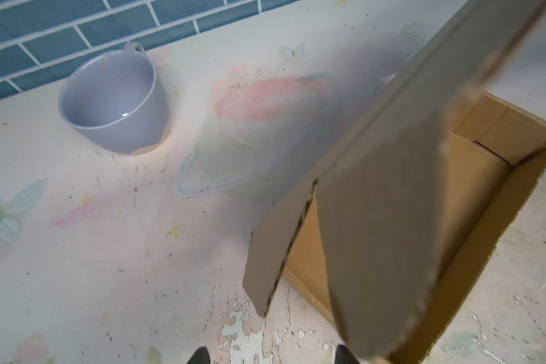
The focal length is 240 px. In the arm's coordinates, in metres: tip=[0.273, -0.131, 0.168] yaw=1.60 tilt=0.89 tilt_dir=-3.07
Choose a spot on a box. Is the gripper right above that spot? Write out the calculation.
Box: pixel (475, 213)
Where the gripper would land: (279, 336)
Offset right in the picture: about 0.224 m
Offset up in the picture: about 0.116 m
Picture right, in the arm's axes = (cos(yaw), sin(yaw)) = (cos(1.60), sin(1.60)) = (-0.029, 1.000)
Picture up, in the arm's axes = (-sin(yaw), cos(yaw)) = (-1.000, -0.029)
Move = offset right * picture right + offset up * picture up = 0.224 * (-0.029, 1.000) + 0.116 * (-1.000, -0.029) = (-0.122, 0.221) m
Goal = tip + move = (0.273, -0.131) + (-0.122, 0.221) = (0.151, 0.090) m
Distance to move = sqrt((-0.122)^2 + 0.221^2) = 0.252 m
Lined up (within 0.02 m)? 0.252 >= 0.02, so no
